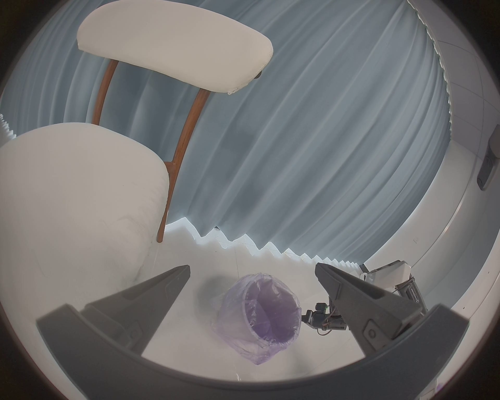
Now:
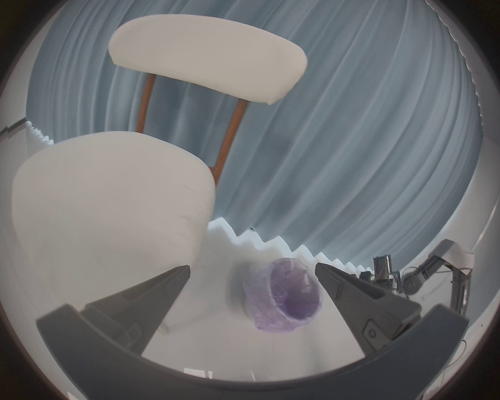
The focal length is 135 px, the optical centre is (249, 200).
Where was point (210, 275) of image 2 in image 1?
hidden
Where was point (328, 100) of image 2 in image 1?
[295, 97]
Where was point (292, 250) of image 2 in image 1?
[259, 248]
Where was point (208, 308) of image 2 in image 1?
[177, 315]
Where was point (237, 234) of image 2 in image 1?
[202, 234]
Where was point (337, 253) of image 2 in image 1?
[303, 248]
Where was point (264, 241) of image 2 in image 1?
[230, 239]
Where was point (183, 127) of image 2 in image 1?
[141, 119]
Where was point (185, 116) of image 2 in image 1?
[144, 107]
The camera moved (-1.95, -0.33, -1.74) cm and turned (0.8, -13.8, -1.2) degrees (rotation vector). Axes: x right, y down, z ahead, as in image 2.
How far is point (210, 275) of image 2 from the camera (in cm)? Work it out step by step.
Match in image 1: hidden, so can't triangulate
Depth by eye ≈ 51.9 cm
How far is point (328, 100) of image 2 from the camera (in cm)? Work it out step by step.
Match in image 1: (295, 97)
Lens distortion: too large to triangulate
Depth by eye ≈ 38.9 cm
